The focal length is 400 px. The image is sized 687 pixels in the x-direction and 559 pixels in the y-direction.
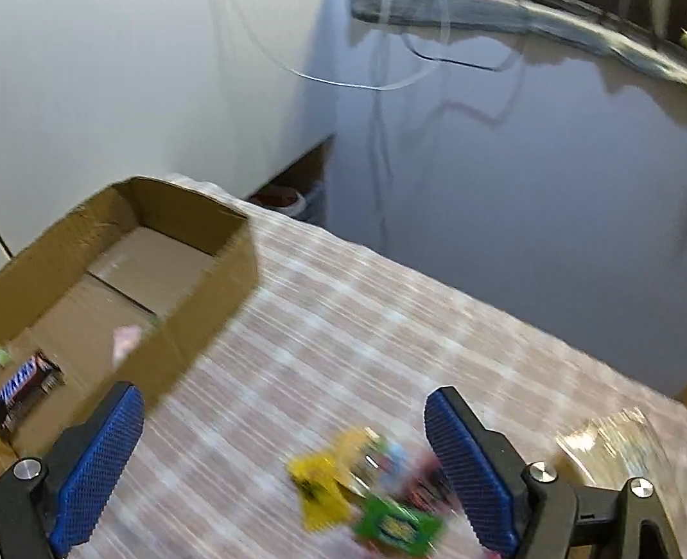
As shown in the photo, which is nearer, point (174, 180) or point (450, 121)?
point (174, 180)

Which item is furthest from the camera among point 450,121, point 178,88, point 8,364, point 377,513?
point 450,121

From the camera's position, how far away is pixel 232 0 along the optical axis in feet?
1.345

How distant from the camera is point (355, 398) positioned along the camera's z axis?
25.7 centimetres

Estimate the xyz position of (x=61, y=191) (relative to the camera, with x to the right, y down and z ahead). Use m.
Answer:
(-0.289, -0.094, 0.328)

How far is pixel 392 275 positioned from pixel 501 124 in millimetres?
422

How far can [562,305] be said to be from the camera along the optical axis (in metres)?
0.724

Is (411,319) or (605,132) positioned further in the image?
(605,132)

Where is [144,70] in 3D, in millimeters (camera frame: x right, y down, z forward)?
(-213, -236, 356)

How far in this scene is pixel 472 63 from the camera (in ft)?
1.777

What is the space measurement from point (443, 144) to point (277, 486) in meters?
0.627

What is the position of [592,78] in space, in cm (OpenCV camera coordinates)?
(38.5, -29.2, 44.7)

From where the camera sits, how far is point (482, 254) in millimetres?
770

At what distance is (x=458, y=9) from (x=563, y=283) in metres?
0.521

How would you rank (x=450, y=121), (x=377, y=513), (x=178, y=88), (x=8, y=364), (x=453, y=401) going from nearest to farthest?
(x=453, y=401), (x=377, y=513), (x=8, y=364), (x=178, y=88), (x=450, y=121)

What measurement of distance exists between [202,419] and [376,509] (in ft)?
0.417

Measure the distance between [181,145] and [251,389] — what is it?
34.8 cm

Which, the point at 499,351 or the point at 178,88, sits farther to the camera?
the point at 178,88

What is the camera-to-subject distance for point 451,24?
51.0 cm

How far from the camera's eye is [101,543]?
168mm

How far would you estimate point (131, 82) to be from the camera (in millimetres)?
350

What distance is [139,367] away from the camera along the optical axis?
21.0 cm

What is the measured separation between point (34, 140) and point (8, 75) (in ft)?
0.246
